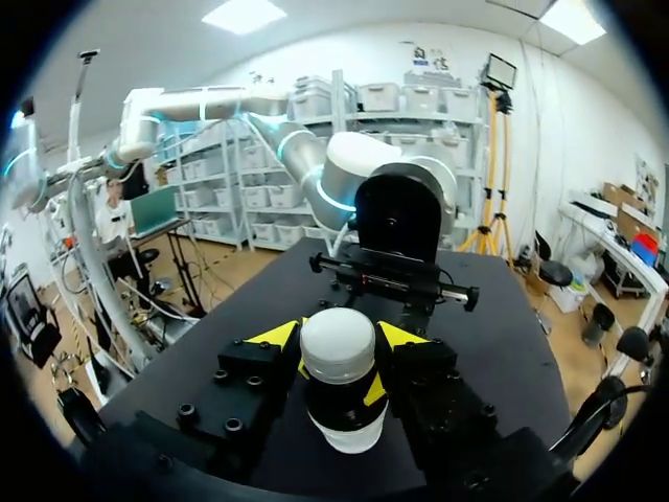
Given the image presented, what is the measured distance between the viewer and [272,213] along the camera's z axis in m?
2.288

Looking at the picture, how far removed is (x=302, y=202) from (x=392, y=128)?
1.109 m

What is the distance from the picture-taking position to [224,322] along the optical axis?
38.1 centimetres

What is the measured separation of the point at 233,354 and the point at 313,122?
198.4cm

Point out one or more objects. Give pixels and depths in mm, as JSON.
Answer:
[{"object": "cap", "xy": [338, 344], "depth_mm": 94}]

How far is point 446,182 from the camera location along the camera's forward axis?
0.793ft

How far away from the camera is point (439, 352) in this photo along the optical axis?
0.073 m

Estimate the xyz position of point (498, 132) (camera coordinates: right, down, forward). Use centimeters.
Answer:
(147.0, -105.8, 144.1)

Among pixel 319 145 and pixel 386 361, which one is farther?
pixel 319 145

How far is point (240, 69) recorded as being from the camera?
2.062 meters

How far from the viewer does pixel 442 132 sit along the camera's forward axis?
1.286 m

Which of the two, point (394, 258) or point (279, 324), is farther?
point (279, 324)

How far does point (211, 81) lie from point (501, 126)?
12.670 feet

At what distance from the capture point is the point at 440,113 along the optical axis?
131.6cm

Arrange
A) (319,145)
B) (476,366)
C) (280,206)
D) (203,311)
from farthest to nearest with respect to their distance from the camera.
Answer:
(280,206), (203,311), (319,145), (476,366)

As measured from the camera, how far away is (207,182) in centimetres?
257.6

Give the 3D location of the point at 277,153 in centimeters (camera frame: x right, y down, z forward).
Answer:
(-14.4, -21.7, 46.7)

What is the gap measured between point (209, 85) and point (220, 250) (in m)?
2.643
